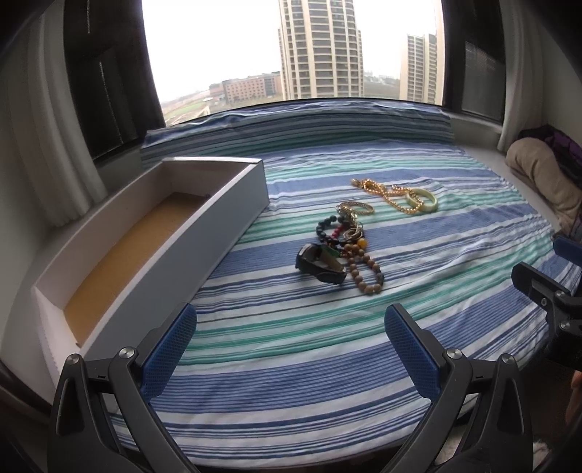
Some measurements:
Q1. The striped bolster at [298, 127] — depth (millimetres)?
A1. 663

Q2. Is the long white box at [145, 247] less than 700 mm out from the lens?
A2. Yes.

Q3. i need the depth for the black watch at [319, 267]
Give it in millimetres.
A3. 302

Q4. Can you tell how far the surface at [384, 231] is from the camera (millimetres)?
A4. 379

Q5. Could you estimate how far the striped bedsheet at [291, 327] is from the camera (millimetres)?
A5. 273

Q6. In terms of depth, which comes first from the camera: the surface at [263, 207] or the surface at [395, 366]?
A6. surface at [395, 366]

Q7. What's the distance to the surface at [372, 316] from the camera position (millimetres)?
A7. 270

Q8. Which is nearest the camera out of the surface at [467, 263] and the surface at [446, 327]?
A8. surface at [446, 327]

